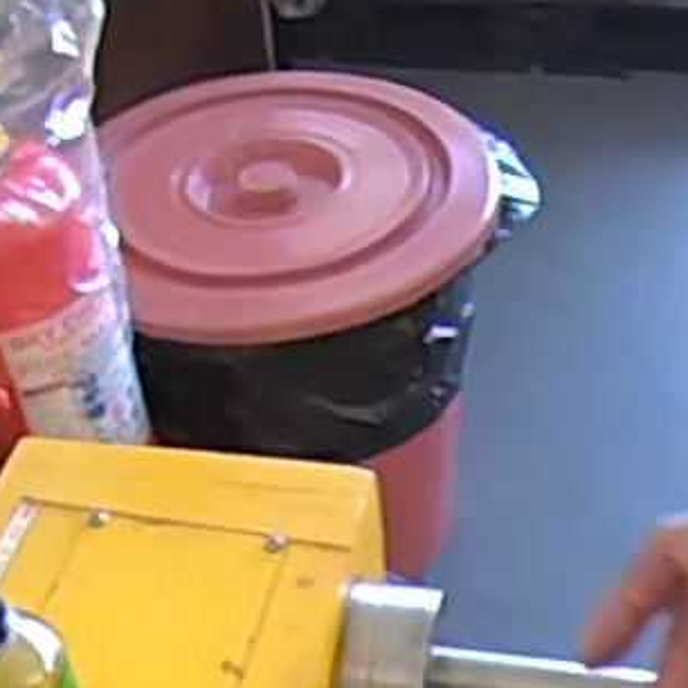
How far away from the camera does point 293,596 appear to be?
2.242 feet

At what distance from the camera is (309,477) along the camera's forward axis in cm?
74.9

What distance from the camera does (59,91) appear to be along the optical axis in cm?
109.0

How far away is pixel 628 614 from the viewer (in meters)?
0.401

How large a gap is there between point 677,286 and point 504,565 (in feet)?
2.043

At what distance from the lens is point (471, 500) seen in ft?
5.516

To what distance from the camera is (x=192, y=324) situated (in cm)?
127.2

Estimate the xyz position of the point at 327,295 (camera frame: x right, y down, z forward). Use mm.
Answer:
(-16, -47, 1305)

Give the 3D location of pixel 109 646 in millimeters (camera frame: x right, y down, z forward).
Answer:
(-125, 160, 701)

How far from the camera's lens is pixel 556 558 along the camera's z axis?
1.661 metres

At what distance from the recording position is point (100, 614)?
2.335ft

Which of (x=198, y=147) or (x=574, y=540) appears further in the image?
(x=574, y=540)

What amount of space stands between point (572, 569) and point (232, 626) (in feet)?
3.449

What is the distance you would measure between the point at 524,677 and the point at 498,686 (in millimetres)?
16

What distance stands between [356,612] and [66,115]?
553 mm

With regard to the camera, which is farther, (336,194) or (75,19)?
(336,194)

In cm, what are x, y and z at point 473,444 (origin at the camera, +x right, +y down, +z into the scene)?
(17.0, 13.1, 173.3)

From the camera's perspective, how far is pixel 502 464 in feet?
5.661

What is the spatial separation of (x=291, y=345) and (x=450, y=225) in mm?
227

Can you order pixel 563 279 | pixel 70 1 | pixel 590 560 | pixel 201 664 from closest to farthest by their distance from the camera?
pixel 201 664 → pixel 70 1 → pixel 590 560 → pixel 563 279

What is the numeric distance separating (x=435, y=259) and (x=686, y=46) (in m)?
1.445

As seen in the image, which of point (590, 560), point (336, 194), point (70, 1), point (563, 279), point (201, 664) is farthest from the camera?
point (563, 279)

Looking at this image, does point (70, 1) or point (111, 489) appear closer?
point (111, 489)
